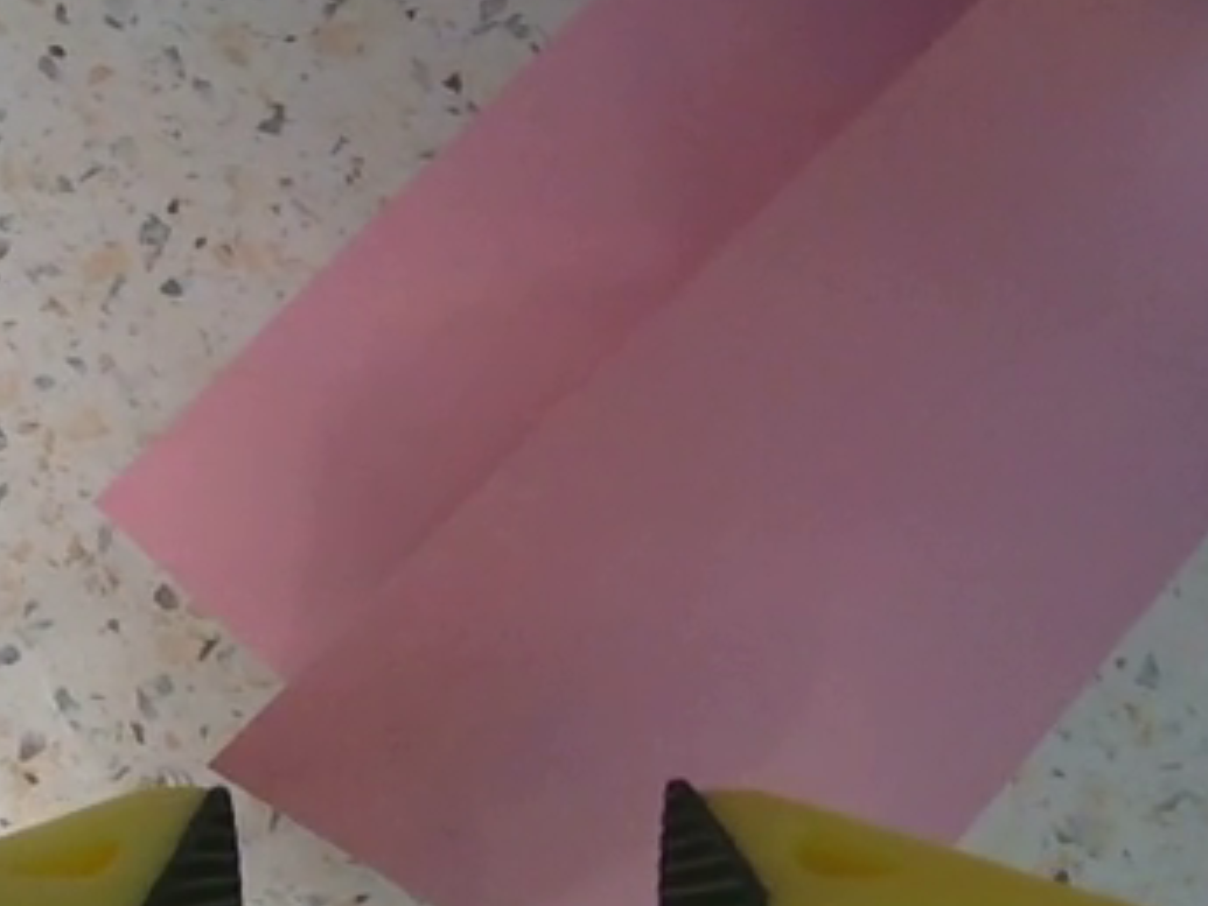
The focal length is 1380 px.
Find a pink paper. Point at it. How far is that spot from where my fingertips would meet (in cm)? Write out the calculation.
Where the fingertips would meet: at (452, 858), depth ≈ 9.3 cm
Pink paper: at (765, 19), depth ≈ 15.7 cm
Forward = object depth − fingertip depth = 15.7 − 9.3 = 6.4 cm
Right of the fingertips ≈ 3.7 cm
Down from the fingertips ≈ -7.3 cm
Total distance = √(forward² + right² + down²) = √(6.4² + 3.7² + (-7.3)²) = 10.4 cm
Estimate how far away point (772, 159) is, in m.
0.156
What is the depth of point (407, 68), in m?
0.151
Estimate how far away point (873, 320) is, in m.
0.152
